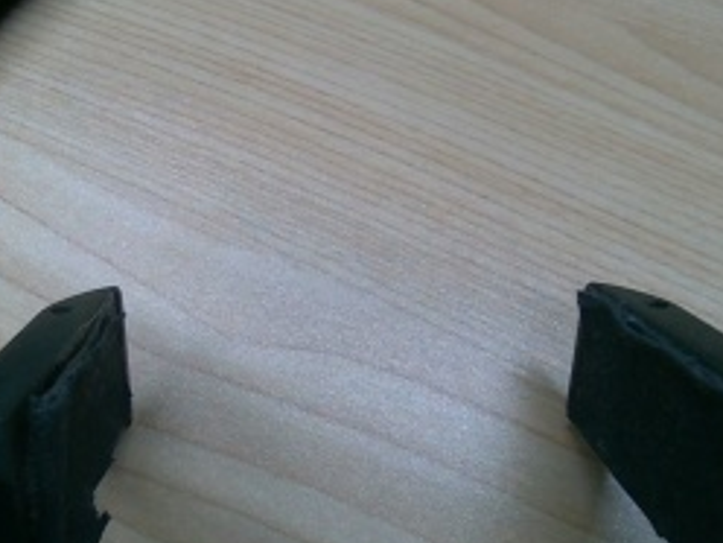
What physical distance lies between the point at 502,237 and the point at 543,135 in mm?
29

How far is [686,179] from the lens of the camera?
137mm

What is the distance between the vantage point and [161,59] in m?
0.142

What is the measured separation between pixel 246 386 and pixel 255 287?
0.063 ft

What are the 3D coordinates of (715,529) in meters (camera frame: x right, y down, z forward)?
(0.036, 0.027, 0.068)

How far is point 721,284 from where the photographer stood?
0.125 metres

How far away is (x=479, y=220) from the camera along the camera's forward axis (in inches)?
5.02

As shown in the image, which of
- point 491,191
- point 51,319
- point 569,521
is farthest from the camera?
point 491,191

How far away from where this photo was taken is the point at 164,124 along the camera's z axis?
133 mm

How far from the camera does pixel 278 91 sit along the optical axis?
0.140 metres

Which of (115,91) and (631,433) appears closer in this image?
(631,433)

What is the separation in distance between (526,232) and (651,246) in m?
0.024

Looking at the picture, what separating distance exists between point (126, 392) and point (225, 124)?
0.206ft

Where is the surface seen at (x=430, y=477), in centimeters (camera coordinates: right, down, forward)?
(1.1, 3.3, 10.1)

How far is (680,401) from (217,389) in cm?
6.7

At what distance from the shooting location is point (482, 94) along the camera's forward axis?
0.145 meters

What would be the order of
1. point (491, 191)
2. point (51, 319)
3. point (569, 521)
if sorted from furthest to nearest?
point (491, 191) → point (569, 521) → point (51, 319)

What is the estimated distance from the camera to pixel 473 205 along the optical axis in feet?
0.425

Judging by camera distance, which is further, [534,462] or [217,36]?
[217,36]

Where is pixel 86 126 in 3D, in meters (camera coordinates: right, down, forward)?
(-0.059, -0.031, 0.130)

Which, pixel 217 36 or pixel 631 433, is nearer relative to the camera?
pixel 631 433

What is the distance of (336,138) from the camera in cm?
13.5
